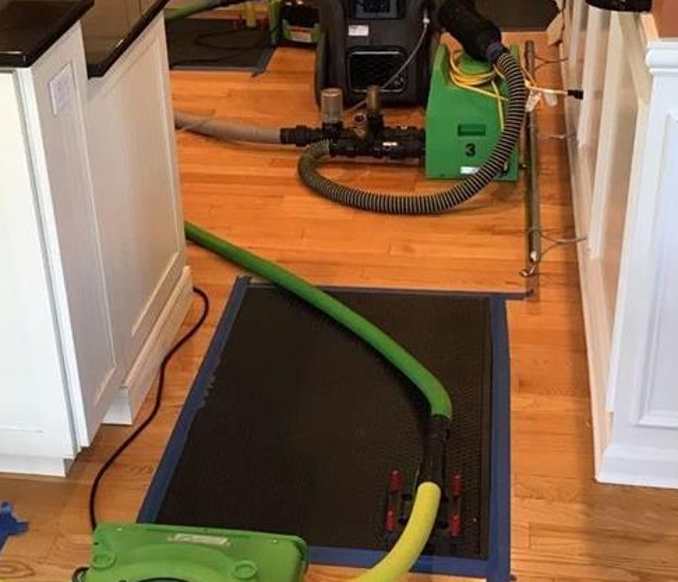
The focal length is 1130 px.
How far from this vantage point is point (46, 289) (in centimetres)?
200

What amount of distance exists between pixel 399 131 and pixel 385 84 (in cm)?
39

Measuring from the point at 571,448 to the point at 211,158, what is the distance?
1.80m

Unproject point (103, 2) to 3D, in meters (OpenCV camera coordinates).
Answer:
(-0.49, -0.61, 2.36)

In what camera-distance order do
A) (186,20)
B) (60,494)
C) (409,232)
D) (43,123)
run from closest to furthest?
1. (43,123)
2. (60,494)
3. (409,232)
4. (186,20)

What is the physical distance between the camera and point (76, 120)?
2.02 m

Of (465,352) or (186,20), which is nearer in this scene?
(465,352)

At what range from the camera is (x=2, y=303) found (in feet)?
6.65

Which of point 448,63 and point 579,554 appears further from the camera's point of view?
point 448,63

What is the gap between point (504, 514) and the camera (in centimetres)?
218

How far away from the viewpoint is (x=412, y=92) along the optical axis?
395cm

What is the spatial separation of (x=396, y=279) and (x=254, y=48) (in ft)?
6.44

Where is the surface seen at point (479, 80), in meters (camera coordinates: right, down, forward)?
(0.42, -0.63, 3.40)

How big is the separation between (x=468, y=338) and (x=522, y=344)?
0.13m

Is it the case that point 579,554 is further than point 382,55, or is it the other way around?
point 382,55

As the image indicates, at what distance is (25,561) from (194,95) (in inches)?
95.6

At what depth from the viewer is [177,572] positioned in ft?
5.45

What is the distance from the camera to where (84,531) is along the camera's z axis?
2153 millimetres

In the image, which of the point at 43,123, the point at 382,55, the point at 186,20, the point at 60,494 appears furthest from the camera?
the point at 186,20

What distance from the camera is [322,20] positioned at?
3.89 meters

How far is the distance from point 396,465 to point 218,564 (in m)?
0.68

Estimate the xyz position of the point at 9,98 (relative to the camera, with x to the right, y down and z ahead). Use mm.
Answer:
(-536, -313, 1812)

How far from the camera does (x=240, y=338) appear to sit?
274 centimetres
